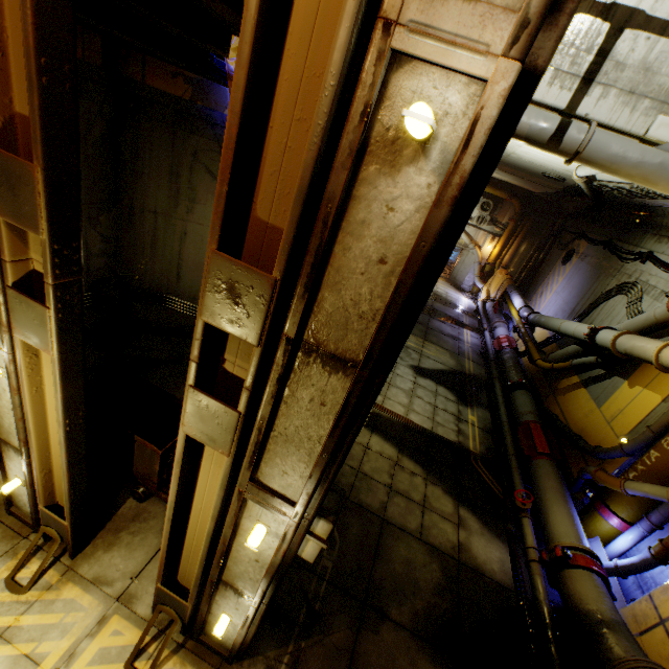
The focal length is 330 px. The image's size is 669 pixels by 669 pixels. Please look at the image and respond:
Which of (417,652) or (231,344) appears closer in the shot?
(231,344)

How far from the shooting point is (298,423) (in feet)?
7.59

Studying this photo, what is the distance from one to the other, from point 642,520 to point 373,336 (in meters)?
8.27

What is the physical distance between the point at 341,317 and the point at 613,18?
6.96 meters

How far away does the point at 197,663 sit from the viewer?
3.93 meters

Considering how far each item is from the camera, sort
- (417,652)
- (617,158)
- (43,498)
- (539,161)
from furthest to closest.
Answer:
1. (539,161)
2. (617,158)
3. (417,652)
4. (43,498)

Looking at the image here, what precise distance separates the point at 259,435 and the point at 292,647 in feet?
12.6

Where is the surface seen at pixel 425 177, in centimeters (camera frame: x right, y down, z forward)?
(41, -71, 151)

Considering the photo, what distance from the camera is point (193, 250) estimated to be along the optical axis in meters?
7.20

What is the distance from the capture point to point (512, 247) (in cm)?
2172

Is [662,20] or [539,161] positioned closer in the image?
[662,20]

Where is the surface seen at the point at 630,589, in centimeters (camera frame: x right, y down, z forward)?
(580, 498, 655)

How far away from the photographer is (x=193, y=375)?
236cm

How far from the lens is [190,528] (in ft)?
11.3

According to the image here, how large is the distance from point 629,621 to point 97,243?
11811 millimetres

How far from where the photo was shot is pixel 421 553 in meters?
6.01

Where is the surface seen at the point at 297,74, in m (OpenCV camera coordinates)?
(-0.18, -1.25, 1.61)

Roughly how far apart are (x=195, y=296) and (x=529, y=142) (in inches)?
283

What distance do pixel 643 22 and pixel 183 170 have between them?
772 centimetres

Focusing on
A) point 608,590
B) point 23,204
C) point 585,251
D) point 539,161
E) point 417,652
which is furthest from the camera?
point 585,251

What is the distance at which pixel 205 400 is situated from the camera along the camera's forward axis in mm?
2395

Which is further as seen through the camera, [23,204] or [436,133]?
[23,204]

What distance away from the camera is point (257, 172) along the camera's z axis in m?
1.85
